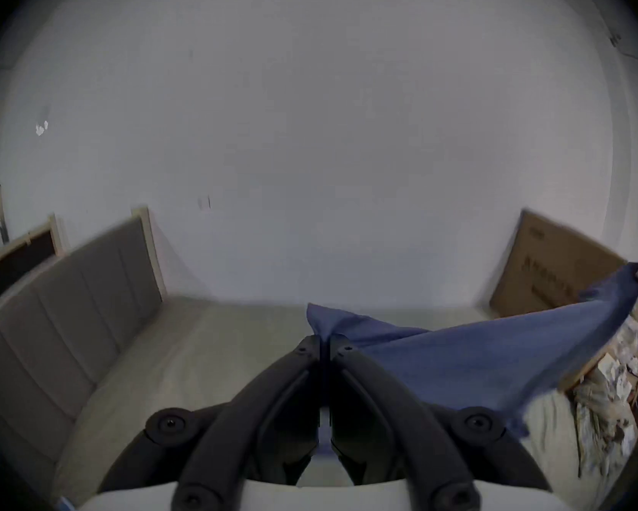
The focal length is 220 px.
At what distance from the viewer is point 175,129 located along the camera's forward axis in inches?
21.11

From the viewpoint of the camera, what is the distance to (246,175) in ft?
2.010

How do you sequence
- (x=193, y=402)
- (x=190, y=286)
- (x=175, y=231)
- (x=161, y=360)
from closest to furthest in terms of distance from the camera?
1. (x=193, y=402)
2. (x=161, y=360)
3. (x=175, y=231)
4. (x=190, y=286)

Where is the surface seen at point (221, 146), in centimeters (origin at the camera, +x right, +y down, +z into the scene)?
(-30.3, -33.3, 57.1)

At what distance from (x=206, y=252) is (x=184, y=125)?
1.469 feet

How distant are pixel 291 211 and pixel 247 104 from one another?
363 millimetres

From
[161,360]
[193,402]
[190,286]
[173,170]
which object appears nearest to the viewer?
[193,402]

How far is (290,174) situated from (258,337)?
50.9cm

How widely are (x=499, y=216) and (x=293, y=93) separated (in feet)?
2.810

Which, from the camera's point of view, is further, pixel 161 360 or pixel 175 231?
pixel 175 231

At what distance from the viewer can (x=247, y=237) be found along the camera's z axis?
70.0cm

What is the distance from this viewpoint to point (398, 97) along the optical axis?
19.78 inches

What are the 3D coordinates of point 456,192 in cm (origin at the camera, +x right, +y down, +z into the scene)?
(46.5, -21.1, 62.1)

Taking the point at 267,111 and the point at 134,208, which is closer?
the point at 267,111

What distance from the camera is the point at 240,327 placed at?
2.189 ft

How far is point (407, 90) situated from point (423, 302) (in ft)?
2.535

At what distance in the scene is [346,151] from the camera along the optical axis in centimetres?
58.2

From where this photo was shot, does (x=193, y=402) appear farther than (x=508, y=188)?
No

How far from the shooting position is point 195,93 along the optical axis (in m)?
0.489

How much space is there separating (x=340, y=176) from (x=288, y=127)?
214 mm

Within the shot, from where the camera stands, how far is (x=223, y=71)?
0.465m

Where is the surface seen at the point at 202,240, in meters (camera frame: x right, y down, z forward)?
(-0.416, -0.051, 0.704)

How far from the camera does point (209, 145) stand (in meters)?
0.567
